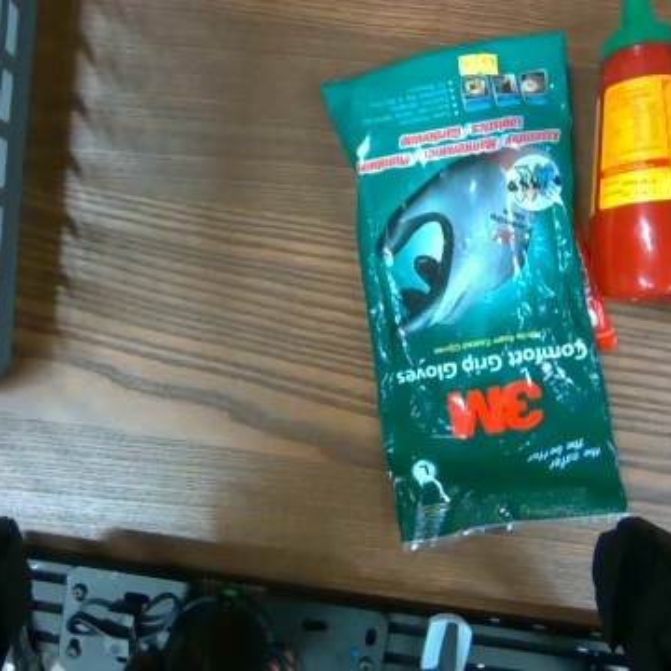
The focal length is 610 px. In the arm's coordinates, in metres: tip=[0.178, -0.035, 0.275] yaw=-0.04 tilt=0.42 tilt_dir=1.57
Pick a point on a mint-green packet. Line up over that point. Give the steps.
Mint-green packet: at (451, 120)
Where the gripper would land: (329, 371)
Error right in the image: about 0.068 m
Error up in the image: about 0.146 m
Image right, in the arm's axes = (cos(yaw), sin(yaw)) = (cos(-0.04), sin(-0.04)) = (0.999, -0.040)
Image up, in the arm's axes = (-sin(yaw), cos(yaw)) = (0.040, 0.999)
Move = error right * image right + error up * image up = 0.068 * (0.999, -0.040) + 0.146 * (0.040, 0.999) = (0.074, 0.143) m
New position = tip + move = (0.178, -0.035) + (0.074, 0.143) = (0.252, 0.108) m
Length of the move = sqrt(0.074^2 + 0.143^2) = 0.161 m
Lined up to begin with (within 0.02 m)? 0.161 >= 0.02, so no
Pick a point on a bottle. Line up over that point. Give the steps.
Bottle: at (649, 217)
Where the gripper would land: (329, 371)
Error right in the image: about 0.172 m
Error up in the image: about 0.090 m
Image right, in the arm's axes = (cos(yaw), sin(yaw)) = (cos(-0.04), sin(-0.04)) = (0.999, -0.040)
Image up, in the arm's axes = (-sin(yaw), cos(yaw)) = (0.040, 0.999)
Move = error right * image right + error up * image up = 0.172 * (0.999, -0.040) + 0.090 * (0.040, 0.999) = (0.175, 0.083) m
New position = tip + move = (0.178, -0.035) + (0.175, 0.083) = (0.353, 0.048) m
Length of the move = sqrt(0.175^2 + 0.083^2) = 0.194 m
Lined up to begin with (within 0.02 m)? 0.194 >= 0.02, so no
